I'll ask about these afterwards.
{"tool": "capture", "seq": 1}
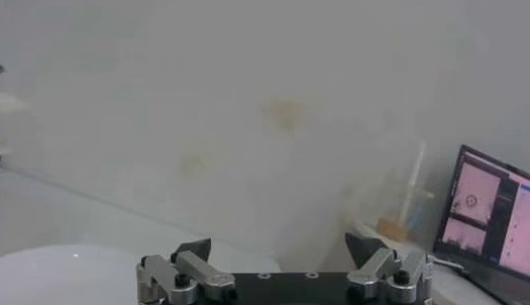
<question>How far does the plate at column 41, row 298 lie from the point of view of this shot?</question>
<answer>368 millimetres</answer>
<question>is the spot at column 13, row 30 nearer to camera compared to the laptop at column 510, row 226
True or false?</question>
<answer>True</answer>
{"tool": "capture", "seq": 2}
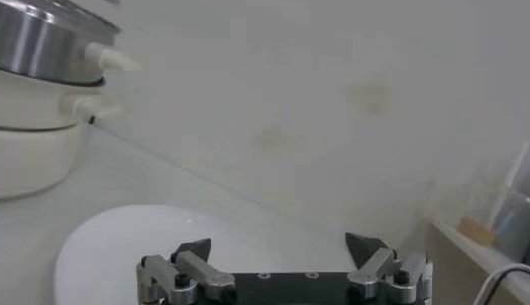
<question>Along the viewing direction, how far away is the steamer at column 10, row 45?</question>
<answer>297 millimetres</answer>
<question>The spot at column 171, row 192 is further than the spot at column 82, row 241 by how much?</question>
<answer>255 millimetres</answer>
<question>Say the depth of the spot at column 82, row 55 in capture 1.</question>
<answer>670 millimetres</answer>
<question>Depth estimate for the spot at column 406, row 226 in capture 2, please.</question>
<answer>764 millimetres</answer>
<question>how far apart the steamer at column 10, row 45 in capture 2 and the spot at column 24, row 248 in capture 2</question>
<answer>193 millimetres</answer>
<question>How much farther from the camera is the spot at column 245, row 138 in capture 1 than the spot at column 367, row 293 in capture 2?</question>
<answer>590 millimetres</answer>
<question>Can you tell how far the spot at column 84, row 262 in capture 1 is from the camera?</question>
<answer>448 millimetres</answer>
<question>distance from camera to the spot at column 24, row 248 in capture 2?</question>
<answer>321 millimetres</answer>
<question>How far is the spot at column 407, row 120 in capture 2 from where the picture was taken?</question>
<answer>714 millimetres</answer>
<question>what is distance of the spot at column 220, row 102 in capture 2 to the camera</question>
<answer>703 millimetres</answer>
